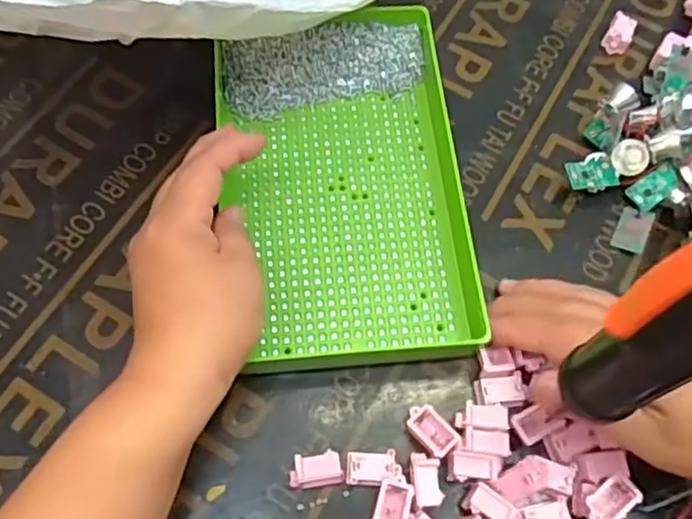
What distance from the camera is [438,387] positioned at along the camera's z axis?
1.307 ft

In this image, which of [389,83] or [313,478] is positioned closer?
[313,478]

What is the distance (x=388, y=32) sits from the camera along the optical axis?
0.47 meters

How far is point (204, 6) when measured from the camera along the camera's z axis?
0.32 meters

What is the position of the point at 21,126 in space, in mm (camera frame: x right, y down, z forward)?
(-221, -91, 455)

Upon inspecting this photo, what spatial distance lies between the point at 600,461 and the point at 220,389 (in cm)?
21.2

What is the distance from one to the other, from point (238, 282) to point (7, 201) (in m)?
0.20

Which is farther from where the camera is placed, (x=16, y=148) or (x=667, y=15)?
(x=667, y=15)

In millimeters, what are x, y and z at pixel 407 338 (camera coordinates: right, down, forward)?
(37, 47, 401)

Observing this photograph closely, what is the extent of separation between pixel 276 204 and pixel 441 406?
0.533 ft

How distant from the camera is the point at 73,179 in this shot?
17.38 inches

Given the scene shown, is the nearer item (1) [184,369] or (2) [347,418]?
(1) [184,369]

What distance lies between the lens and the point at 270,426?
38.4 centimetres

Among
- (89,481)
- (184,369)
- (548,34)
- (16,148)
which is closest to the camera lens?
(89,481)

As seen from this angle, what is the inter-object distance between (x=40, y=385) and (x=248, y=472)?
130 millimetres

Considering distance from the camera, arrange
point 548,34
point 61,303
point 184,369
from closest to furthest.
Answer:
point 184,369, point 61,303, point 548,34

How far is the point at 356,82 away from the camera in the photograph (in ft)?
1.52

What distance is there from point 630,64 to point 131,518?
0.46 m

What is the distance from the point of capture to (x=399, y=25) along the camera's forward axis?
1.551 ft

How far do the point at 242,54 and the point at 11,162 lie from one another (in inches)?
6.67

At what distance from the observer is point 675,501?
14.46 inches

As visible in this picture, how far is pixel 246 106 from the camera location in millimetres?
453

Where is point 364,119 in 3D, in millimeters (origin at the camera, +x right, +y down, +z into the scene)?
(13, -96, 459)
